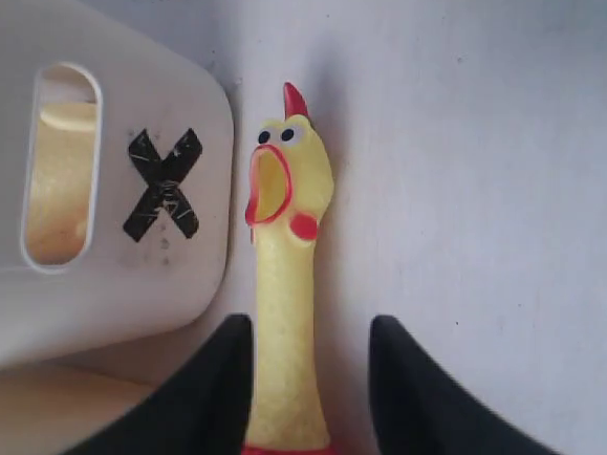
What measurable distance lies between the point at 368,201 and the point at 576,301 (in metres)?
0.096

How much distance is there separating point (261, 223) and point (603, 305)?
0.434ft

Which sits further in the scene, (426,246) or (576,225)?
(426,246)

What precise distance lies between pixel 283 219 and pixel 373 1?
0.121 m

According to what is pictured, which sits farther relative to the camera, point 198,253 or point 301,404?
point 198,253

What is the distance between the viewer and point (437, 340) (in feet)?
0.724

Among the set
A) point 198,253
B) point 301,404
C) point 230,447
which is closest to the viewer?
point 230,447

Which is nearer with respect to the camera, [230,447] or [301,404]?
[230,447]

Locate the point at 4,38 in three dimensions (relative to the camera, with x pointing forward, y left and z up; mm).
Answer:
(181, 104, 66)

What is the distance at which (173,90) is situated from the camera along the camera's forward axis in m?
0.254

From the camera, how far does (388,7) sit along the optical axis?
249 mm

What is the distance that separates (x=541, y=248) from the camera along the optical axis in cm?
20.0

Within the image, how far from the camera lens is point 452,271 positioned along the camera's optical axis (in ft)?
0.720

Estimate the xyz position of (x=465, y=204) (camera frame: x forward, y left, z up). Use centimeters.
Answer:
(21.8, -6.9, 1.0)

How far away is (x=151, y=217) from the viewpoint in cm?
24.1

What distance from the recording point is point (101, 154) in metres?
0.217

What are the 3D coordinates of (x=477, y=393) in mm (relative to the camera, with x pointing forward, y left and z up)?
(209, -70, -66)

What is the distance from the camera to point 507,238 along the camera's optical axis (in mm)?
208

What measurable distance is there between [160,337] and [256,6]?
0.673 ft

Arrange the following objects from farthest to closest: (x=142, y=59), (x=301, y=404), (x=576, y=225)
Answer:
(x=142, y=59), (x=301, y=404), (x=576, y=225)

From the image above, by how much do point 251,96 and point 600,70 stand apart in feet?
0.573

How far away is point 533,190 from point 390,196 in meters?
0.061

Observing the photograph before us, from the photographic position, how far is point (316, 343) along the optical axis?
0.837ft
